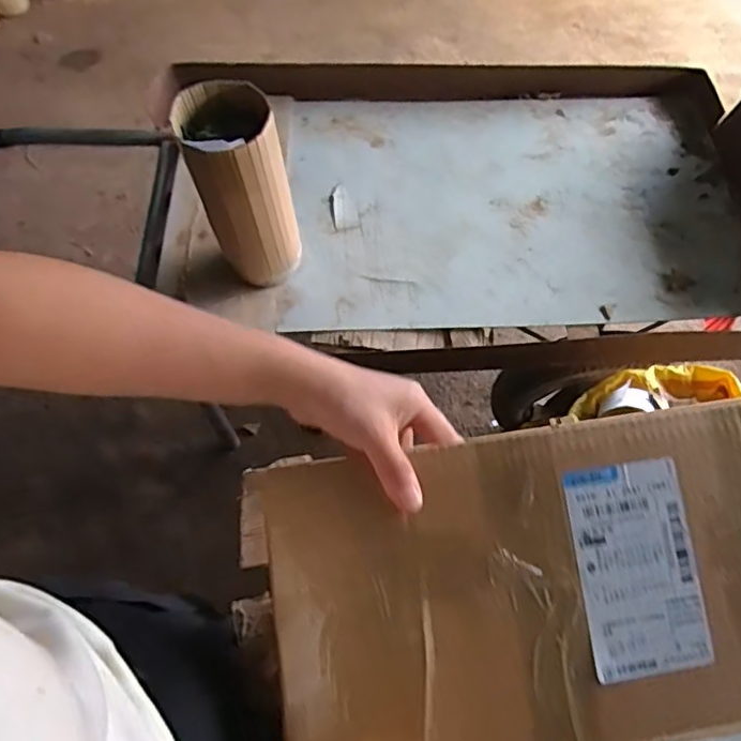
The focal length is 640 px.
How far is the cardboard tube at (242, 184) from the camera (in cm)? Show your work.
Opposite edges: (201, 81), (282, 282)
Physical size ≈ 31.7 cm
Size in pixels = sqrt((282 - 201)^2 + (282 - 81)^2) = 217 px
Depth = focal length * physical size / size in pixels = 640 * 31.7 / 217 = 93.5 cm
